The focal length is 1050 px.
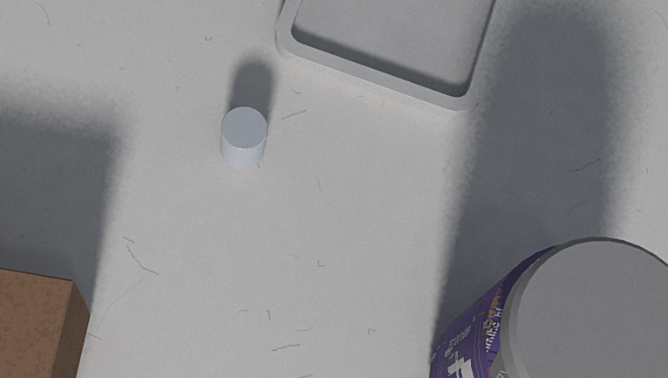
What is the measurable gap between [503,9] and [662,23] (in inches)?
3.31

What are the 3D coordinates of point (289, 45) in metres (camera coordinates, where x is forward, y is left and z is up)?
(0.476, 0.020, 0.065)

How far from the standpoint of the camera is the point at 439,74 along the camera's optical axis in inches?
19.24

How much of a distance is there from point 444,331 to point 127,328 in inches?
5.25

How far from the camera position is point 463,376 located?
384 mm

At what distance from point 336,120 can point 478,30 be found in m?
0.083

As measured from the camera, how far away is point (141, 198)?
1.496ft

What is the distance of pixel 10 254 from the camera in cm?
44.2

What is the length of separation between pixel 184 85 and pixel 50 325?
0.144 meters

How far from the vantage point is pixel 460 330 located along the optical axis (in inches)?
15.66

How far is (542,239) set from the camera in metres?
0.472

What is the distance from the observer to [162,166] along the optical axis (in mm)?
462

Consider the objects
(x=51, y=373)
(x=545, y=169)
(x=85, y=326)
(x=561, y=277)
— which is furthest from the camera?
(x=545, y=169)

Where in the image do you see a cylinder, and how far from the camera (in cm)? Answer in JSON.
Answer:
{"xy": [242, 137], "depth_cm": 44.3}

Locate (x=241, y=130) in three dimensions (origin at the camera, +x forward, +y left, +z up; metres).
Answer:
(0.444, 0.039, 0.025)

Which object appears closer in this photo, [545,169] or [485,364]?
[485,364]

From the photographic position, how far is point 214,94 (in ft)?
1.559

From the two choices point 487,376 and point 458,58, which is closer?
point 487,376
